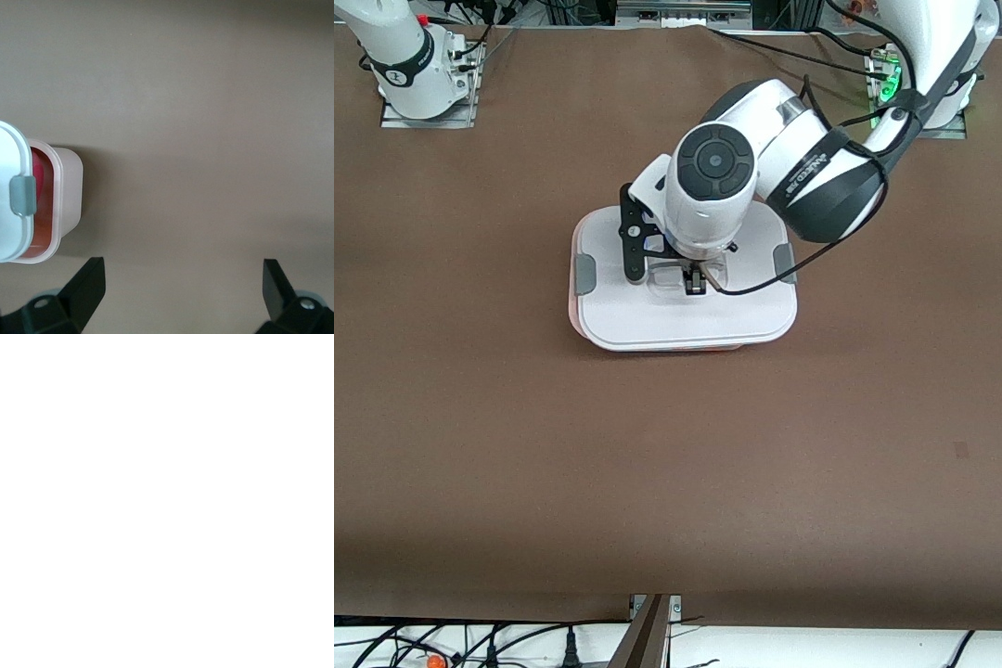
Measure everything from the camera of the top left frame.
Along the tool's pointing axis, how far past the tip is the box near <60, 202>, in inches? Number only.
13.0
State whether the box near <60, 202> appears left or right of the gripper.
left
